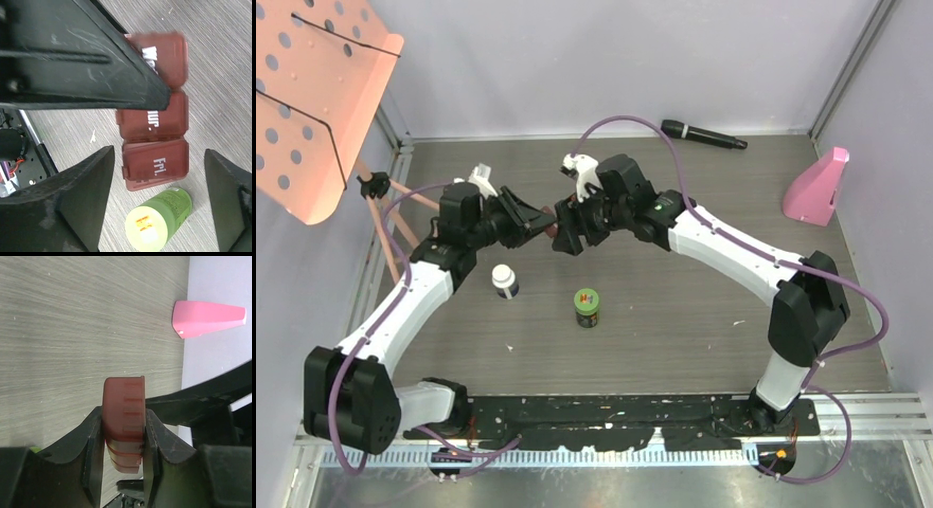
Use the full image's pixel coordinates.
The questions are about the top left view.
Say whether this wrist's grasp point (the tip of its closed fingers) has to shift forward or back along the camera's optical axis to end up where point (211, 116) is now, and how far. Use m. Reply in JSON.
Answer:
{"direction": "forward", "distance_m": 0.160}

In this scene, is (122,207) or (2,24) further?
(122,207)

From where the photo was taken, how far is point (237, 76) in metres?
0.293

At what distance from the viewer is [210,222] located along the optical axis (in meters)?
0.301

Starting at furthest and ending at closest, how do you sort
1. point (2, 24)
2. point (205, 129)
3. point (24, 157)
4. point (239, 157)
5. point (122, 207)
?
point (24, 157) → point (122, 207) → point (205, 129) → point (239, 157) → point (2, 24)

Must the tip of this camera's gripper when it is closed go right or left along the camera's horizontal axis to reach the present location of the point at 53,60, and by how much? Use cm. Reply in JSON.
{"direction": "left", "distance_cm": 5.4}

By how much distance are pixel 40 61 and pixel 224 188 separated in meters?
0.106

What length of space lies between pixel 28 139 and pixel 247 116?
397mm

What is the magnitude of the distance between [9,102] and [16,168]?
41.2 cm

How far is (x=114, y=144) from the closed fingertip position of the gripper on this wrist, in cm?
24.2

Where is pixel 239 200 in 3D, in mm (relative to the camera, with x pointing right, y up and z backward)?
(44, -29, -83)

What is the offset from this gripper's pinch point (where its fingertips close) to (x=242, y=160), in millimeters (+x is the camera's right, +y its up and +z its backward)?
(136, -29, -136)

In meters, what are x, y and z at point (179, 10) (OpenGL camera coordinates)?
(0.083, 0.179, -0.342)

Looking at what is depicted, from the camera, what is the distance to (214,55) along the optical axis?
1.019 feet

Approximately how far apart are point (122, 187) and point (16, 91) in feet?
0.948

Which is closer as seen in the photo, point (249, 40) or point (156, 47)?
point (156, 47)

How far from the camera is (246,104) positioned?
285mm

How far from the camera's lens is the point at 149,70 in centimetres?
11.1

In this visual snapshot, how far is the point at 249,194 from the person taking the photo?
0.237 feet

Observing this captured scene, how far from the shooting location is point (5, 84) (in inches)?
4.33

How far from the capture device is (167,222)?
0.229m

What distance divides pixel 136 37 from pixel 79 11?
2.8 centimetres

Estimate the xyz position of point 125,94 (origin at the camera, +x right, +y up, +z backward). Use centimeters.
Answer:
(0.0, 1.6, -11.6)

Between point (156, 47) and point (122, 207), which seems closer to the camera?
point (156, 47)

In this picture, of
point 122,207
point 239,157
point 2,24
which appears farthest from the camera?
point 122,207

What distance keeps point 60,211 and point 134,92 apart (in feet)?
0.206

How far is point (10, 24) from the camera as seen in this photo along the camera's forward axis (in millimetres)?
107
